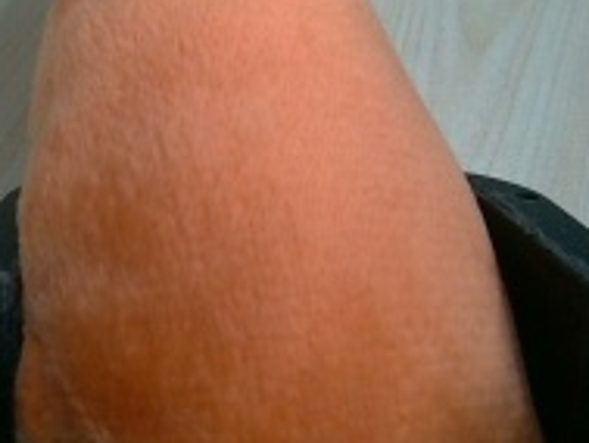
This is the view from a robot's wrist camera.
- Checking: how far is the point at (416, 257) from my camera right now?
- about 70 mm
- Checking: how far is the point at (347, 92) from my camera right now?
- about 74 mm
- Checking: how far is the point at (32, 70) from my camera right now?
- about 124 mm
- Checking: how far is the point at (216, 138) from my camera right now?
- about 67 mm
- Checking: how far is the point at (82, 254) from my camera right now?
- about 65 mm
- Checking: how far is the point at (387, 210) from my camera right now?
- about 70 mm
